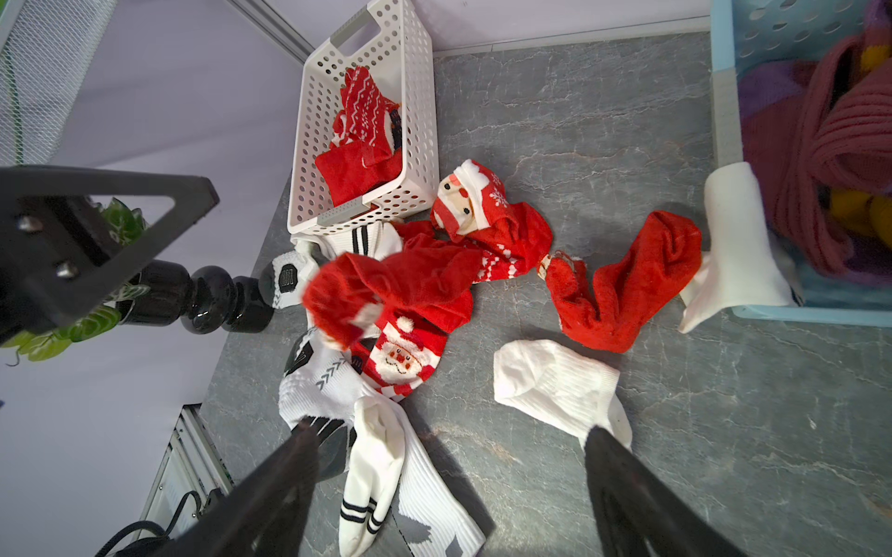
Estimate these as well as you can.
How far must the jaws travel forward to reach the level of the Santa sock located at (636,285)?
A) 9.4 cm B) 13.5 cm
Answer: B) 13.5 cm
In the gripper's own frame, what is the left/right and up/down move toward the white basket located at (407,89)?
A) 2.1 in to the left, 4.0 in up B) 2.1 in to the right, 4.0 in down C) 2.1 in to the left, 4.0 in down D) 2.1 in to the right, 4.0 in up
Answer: A) 2.1 in to the left, 4.0 in up
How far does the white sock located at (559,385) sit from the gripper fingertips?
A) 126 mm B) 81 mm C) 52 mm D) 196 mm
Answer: D) 196 mm
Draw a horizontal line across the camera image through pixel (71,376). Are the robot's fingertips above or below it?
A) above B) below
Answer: B) below
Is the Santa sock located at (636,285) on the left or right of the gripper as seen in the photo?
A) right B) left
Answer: A) right
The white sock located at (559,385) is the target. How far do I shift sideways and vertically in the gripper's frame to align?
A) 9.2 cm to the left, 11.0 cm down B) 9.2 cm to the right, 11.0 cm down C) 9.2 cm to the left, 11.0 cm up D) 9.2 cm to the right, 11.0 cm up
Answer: B) 9.2 cm to the right, 11.0 cm down
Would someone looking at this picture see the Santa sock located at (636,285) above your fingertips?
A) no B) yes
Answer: B) yes
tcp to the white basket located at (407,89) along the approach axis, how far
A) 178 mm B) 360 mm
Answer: B) 360 mm
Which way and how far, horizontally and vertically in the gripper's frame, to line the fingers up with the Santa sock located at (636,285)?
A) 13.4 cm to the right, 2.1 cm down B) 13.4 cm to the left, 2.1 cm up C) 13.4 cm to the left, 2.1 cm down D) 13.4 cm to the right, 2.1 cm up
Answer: A) 13.4 cm to the right, 2.1 cm down
